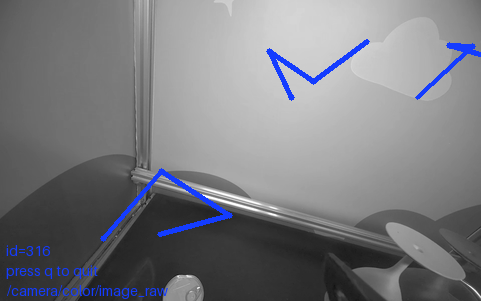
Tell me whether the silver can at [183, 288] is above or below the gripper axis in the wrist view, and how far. 24.7 cm down.
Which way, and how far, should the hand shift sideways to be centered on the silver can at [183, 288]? 9.8 cm left.
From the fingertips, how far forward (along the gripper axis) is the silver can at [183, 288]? 13.1 cm.
